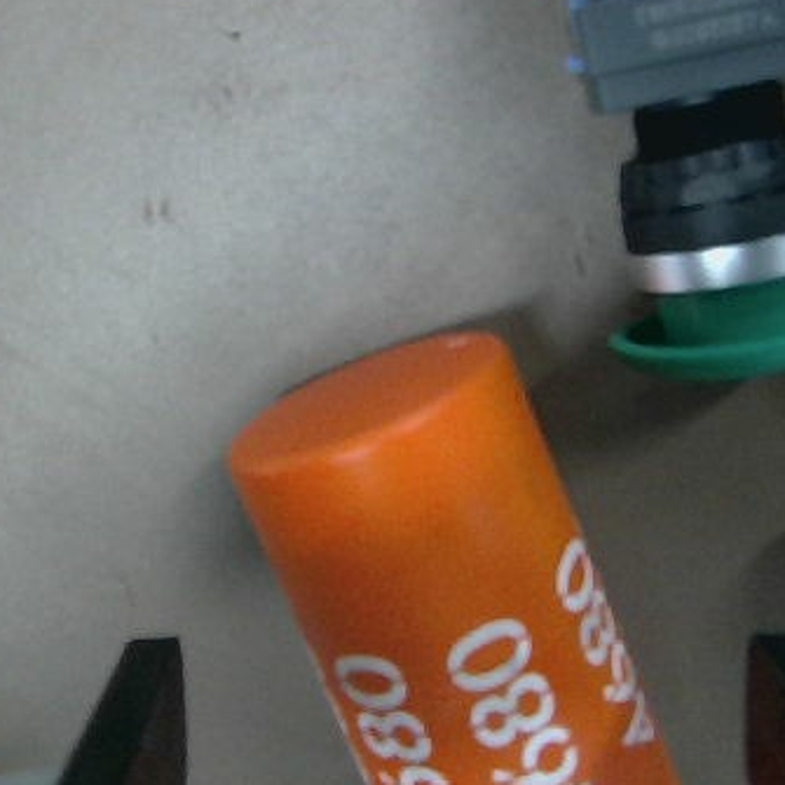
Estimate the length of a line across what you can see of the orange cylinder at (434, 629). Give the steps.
Physical span ~ 4.3 cm
Opposite edges: (322, 675), (593, 565)
Span in the image = sqrt((593 - 322)**2 + (675 - 565)**2) = 292 px
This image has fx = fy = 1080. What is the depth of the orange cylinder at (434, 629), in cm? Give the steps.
Depth = focal length * physical span / span in the image = 1080 * 4.3 / 292 = 15.9 cm
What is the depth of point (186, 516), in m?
0.20
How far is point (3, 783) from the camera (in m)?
0.21
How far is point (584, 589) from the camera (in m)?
0.16
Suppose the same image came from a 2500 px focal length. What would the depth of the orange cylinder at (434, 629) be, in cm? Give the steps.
Depth = focal length * physical span / span in the image = 2500 * 4.3 / 292 = 36.8 cm
